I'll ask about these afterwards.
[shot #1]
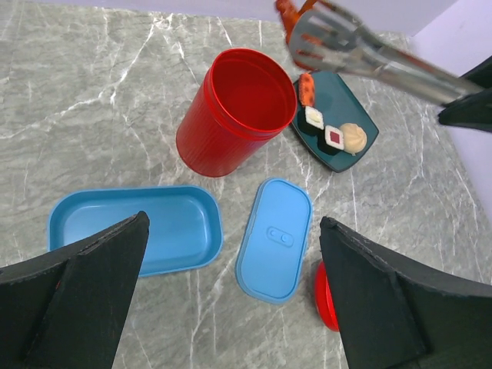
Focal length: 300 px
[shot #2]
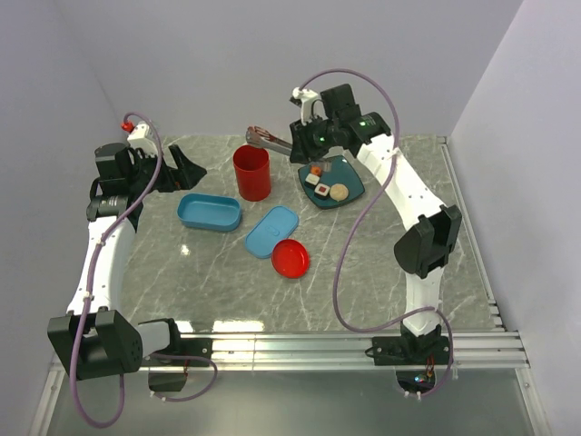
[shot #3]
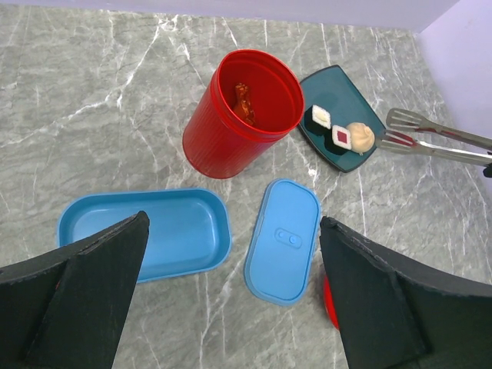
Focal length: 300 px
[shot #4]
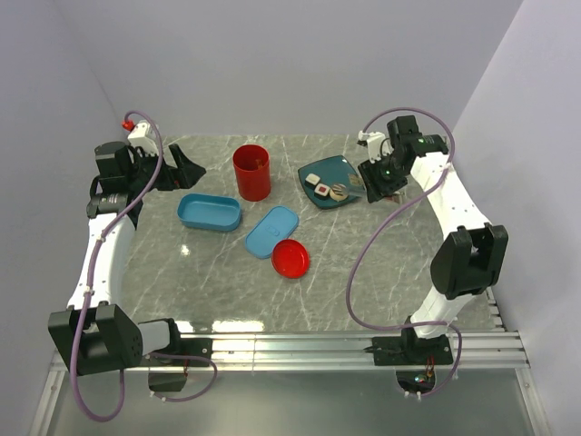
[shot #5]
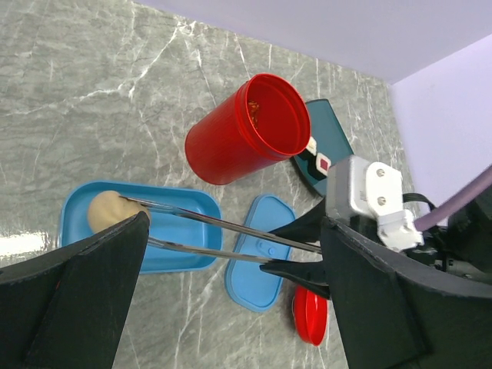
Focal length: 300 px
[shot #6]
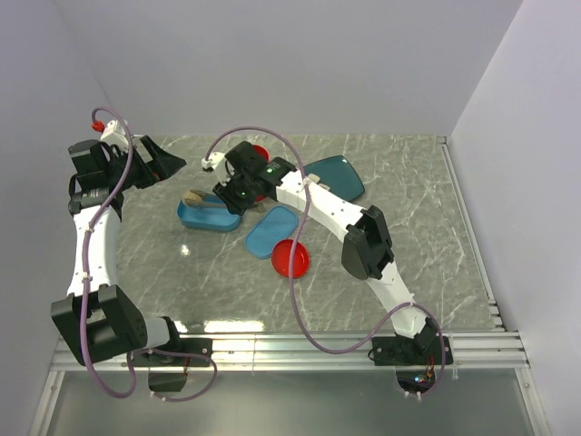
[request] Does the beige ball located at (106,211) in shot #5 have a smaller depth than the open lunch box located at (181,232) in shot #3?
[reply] Yes.
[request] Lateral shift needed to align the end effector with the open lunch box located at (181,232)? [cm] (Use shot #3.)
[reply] 7.9 left
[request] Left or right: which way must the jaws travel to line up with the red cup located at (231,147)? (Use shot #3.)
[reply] left
